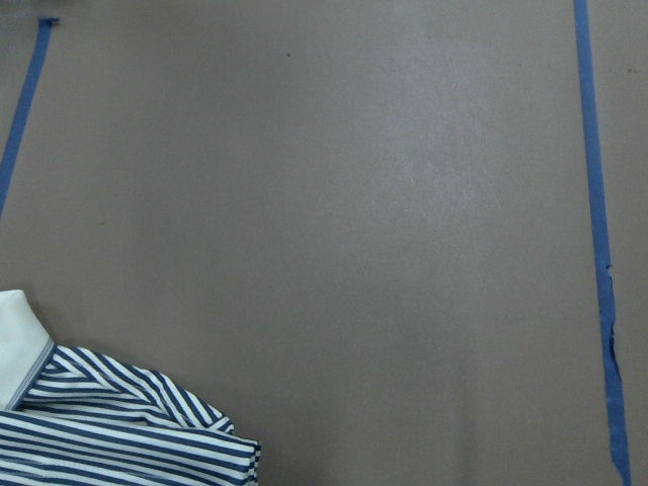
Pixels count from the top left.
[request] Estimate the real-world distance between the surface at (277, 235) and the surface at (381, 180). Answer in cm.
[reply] 8 centimetres
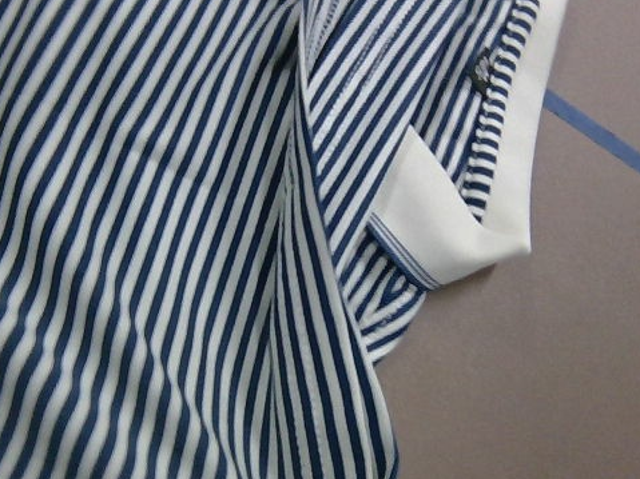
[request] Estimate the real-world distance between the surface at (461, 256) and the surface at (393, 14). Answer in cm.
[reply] 10 centimetres
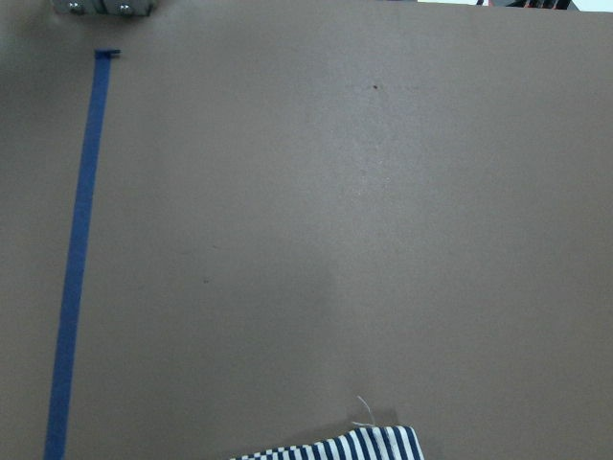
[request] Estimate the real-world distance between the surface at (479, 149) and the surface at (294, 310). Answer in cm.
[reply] 17 centimetres
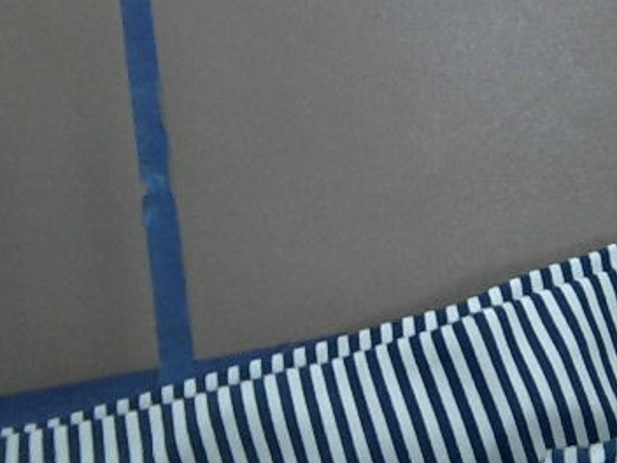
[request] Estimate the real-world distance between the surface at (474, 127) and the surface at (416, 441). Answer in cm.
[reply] 10 centimetres
